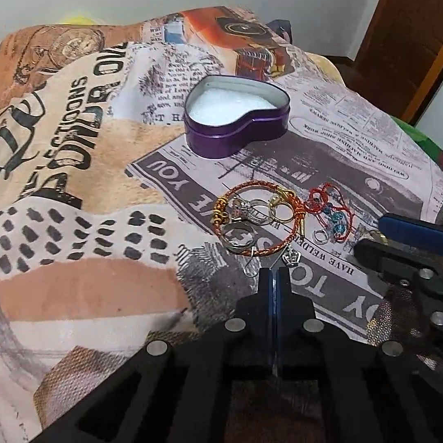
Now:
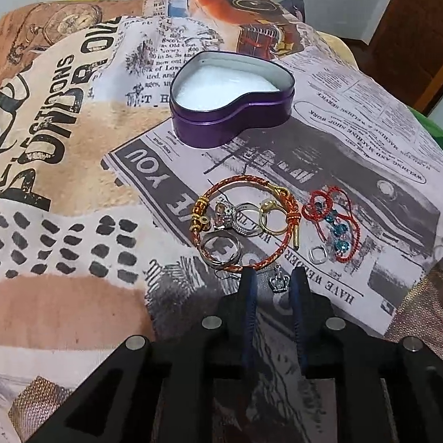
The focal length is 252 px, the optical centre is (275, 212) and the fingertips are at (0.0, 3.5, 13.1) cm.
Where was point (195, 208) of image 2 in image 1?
[216, 205]
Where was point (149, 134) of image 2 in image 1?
[166, 148]
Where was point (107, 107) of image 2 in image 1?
[125, 124]
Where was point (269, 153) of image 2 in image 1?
[272, 160]
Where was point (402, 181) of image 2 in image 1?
[387, 178]
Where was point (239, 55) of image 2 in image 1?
[240, 78]
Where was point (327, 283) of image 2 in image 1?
[330, 260]
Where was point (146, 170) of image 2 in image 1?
[167, 176]
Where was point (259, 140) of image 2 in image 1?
[262, 151]
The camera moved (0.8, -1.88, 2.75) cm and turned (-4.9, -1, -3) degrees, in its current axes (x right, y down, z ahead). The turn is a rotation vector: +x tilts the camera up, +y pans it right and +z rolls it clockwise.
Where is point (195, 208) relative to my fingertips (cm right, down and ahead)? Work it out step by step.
In image 1: (216, 205)
Lens distortion: small
Corrected for the turn = (216, 205) rotated by (4.9, 1, 3) degrees = (221, 180)
Disparity in y = 180 - 208 = -28 px
Pixels from centre = 180 - 212 = -32 px
Depth = (focal length * move down - pixels from centre * move ahead) / disparity = (252 * (-1.88) - (-32) * 2.75) / (-28) = (-473.76 - (-88)) / (-28) = -385.76 / (-28) = 13.8 cm
Right of the camera = (x - centre x) * depth / focal length = (195 - 275) * 13.8 / 252 = -4.4 cm
Down from the camera = (y - centre y) * depth / focal length = (208 - 212) * 13.8 / 252 = -0.2 cm
Offset = (right, down, depth) - fingertips = (-4.4, -0.2, 13.8) - (0.0, 3.5, 13.1) = (-4.4, -3.7, 0.7) cm
Is that point where the fingertips would close? no
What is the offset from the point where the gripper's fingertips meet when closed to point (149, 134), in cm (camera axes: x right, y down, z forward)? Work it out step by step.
In image 1: (166, 148)
Lens distortion: too large to triangulate
Depth ≈ 17.1 cm
Right of the camera ≈ -9.8 cm
Down from the camera ≈ -6.0 cm
Offset = (right, down, depth) - fingertips = (-9.8, -6.0, 17.1) - (0.0, 3.5, 13.1) = (-9.8, -9.5, 4.0) cm
Is that point where the fingertips would close? no
